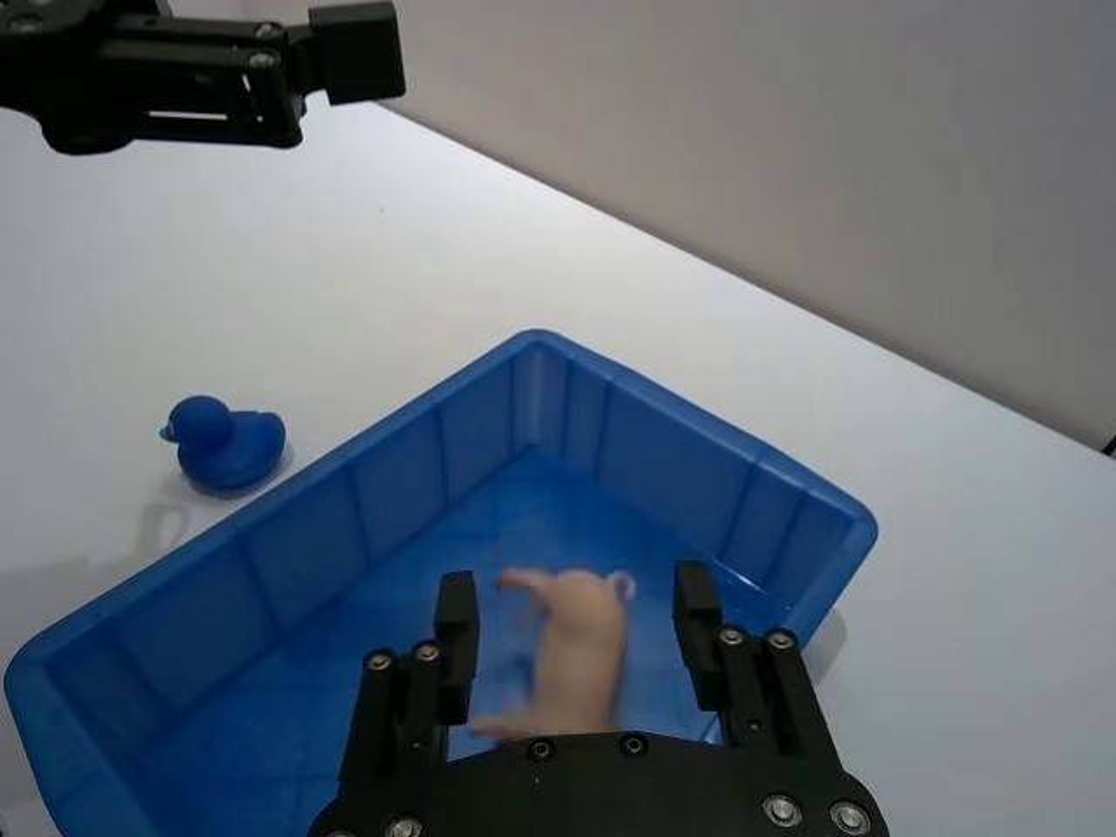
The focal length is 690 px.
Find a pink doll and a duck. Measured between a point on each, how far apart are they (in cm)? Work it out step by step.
Pink doll: pixel (576, 675), depth ~ 25.0 cm
Duck: pixel (224, 442), depth ~ 32.9 cm
Offset across the image ~ 18.6 cm
Depth offset = 32.9 - 25.0 = 7.9 cm
Distance = sqrt(offset across the image**2 + depth offset**2) = sqrt(18.6**2 + 7.9**2) = 20.2 cm
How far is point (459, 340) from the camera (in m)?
0.444
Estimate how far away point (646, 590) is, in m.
0.311
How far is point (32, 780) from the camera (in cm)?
24.5
